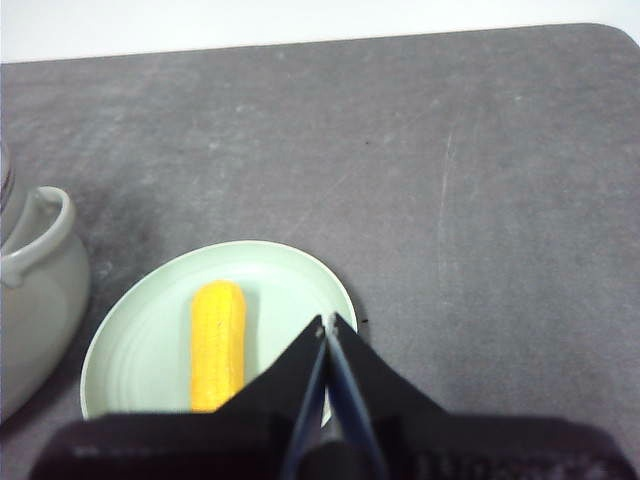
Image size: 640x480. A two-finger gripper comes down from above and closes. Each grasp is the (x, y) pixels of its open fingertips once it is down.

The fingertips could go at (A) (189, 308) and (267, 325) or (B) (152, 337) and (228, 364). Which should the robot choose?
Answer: A

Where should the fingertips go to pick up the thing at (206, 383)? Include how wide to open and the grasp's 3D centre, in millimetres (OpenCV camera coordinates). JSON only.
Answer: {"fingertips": [[186, 360], [259, 350]], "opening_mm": 56, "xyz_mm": [-79, 88, 342]}

